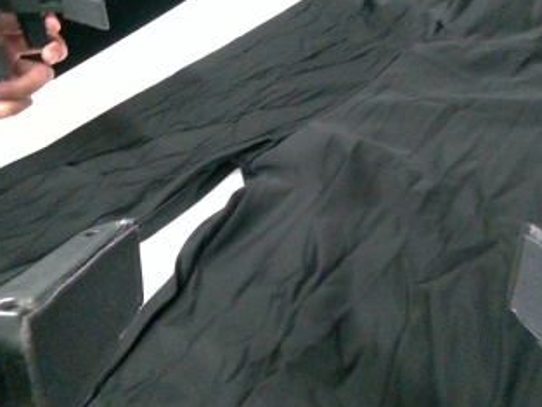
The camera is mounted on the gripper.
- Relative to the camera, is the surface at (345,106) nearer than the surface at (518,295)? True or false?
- false
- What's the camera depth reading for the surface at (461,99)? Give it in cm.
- approx. 22.8 cm
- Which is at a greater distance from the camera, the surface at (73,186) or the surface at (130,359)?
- the surface at (73,186)
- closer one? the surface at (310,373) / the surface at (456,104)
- the surface at (310,373)
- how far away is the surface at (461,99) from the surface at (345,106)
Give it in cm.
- approx. 7.2 cm
